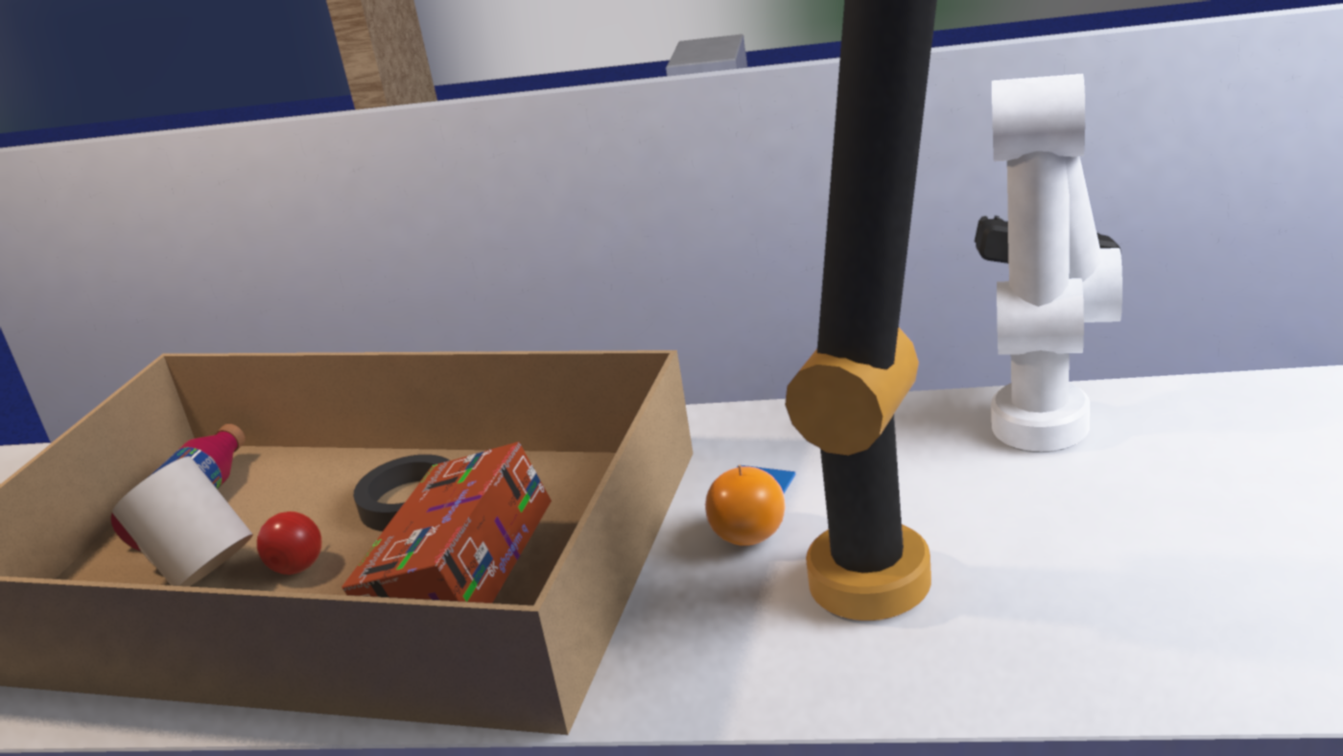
Q1. From this vantage point, how far off is the box at 457,531? I need it in cm.
A1. 106 cm

Q2. What's the length of the vector from the box at 457,531 to the spot at pixel 672,173? I need it in cm.
A2. 69 cm

Q3. What's the range from the camera to the mug at 181,523? I need it in cm.
A3. 116 cm

Q4. The spot at pixel 294,438 is how far from the camera? I need it in cm.
A4. 143 cm

Q5. What distance is there between the spot at pixel 908,258 and the mug at 181,523? I need it in cm.
A5. 92 cm

Q6. what is distance of the spot at pixel 576,301 to the camera
I need it in cm.
A6. 171 cm

Q7. does the spot at pixel 433,379 sit further than 200 cm away from the lens
Yes or no?
A7. No

Q8. Can you tell how far the spot at pixel 110,461 is from the camera? I need it in cm.
A8. 134 cm

